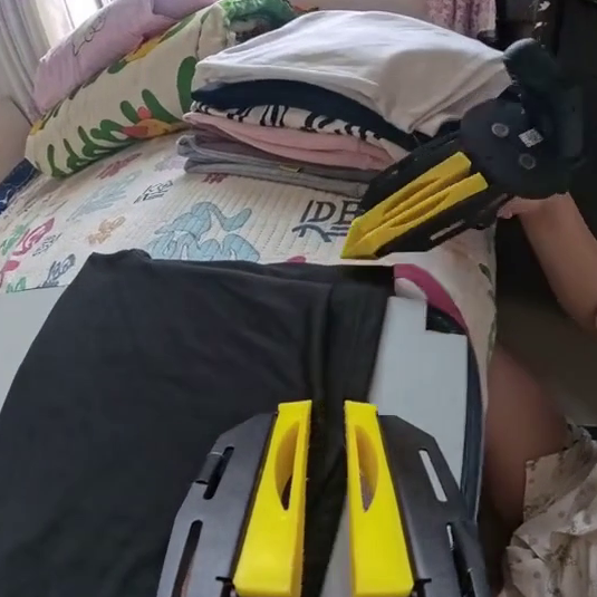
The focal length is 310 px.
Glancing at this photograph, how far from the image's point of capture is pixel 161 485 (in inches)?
11.85

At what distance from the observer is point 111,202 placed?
94.9cm

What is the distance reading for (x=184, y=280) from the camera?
0.525m

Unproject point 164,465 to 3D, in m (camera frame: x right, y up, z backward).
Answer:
(-0.165, -0.185, -0.318)

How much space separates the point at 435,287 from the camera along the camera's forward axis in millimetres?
494

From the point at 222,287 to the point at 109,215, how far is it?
2.052 feet

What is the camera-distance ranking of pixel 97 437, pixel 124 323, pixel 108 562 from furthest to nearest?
pixel 124 323
pixel 97 437
pixel 108 562

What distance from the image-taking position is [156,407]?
1.223 feet

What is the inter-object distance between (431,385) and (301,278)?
0.253 meters

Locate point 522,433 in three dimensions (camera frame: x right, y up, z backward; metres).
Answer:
(0.651, -0.347, -0.701)

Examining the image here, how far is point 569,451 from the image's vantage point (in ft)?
2.050

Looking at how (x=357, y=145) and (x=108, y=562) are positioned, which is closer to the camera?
(x=108, y=562)

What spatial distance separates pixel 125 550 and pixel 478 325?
0.626 m

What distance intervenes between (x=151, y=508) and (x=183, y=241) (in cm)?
52.2

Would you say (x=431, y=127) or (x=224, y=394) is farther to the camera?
(x=431, y=127)

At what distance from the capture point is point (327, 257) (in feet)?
1.832

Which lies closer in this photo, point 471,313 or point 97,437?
point 97,437

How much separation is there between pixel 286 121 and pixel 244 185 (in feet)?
0.600

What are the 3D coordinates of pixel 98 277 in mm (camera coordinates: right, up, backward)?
(-410, 69, -600)

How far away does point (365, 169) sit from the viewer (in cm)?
68.9

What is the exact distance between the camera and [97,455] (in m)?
0.334

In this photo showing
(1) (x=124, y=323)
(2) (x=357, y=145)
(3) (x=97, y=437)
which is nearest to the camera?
(3) (x=97, y=437)

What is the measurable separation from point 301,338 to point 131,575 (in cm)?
35.8
